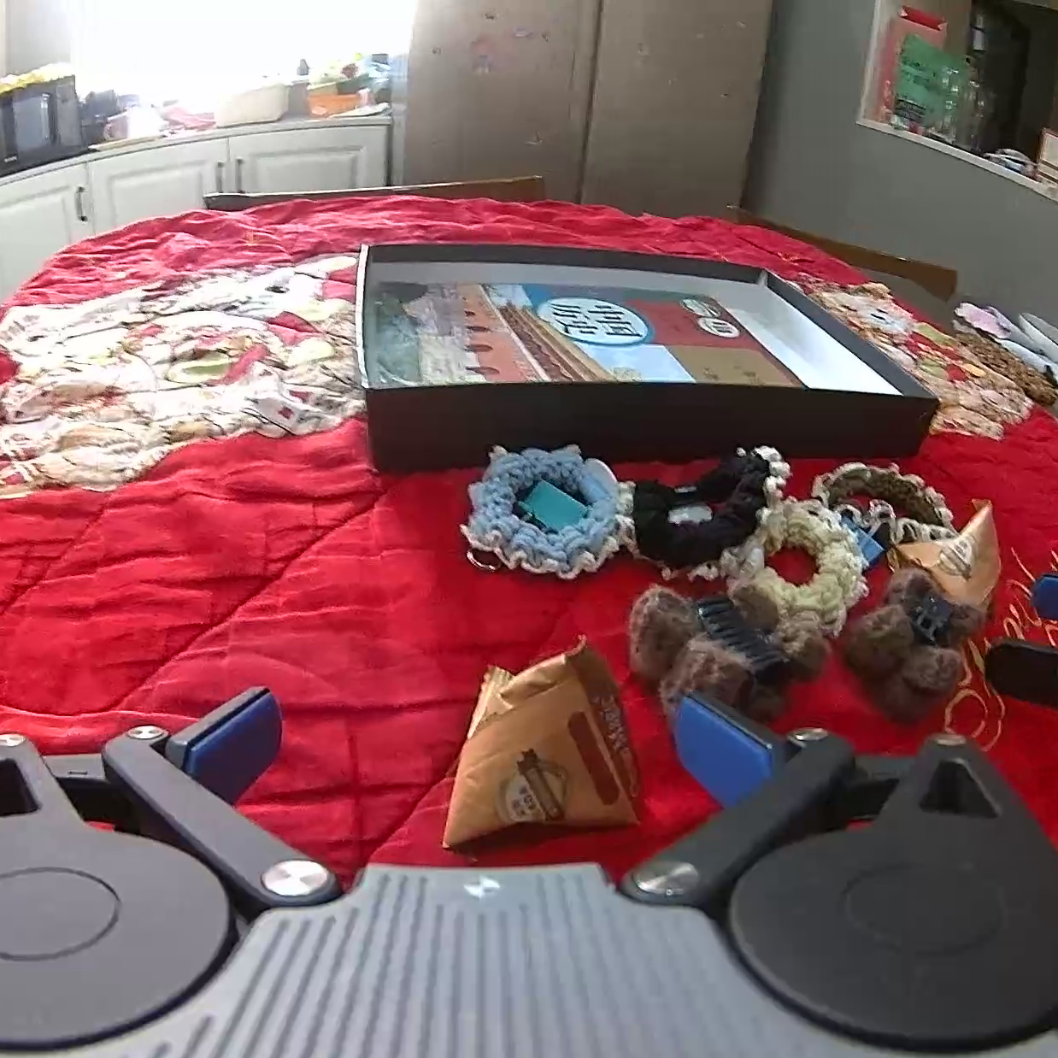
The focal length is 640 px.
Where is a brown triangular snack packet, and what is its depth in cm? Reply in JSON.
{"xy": [545, 752], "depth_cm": 14.1}
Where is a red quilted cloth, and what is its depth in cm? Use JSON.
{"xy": [61, 617], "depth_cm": 19.6}
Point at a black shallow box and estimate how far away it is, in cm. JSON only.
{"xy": [617, 420], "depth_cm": 27.1}
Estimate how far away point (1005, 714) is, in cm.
18.3
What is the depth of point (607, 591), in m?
0.224
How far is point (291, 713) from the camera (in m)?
0.177
